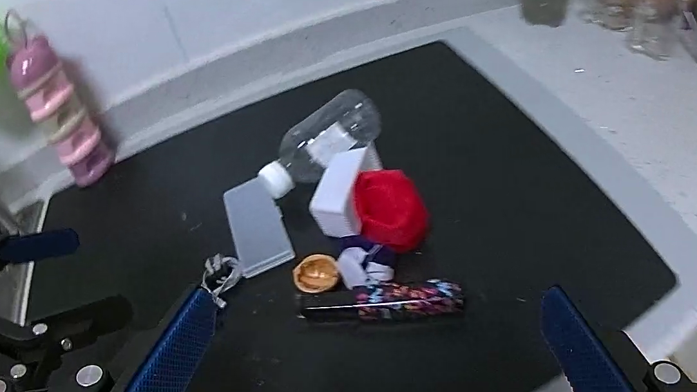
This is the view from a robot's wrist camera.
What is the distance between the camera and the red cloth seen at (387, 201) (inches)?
11.9 inches.
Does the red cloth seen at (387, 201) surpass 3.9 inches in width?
No.
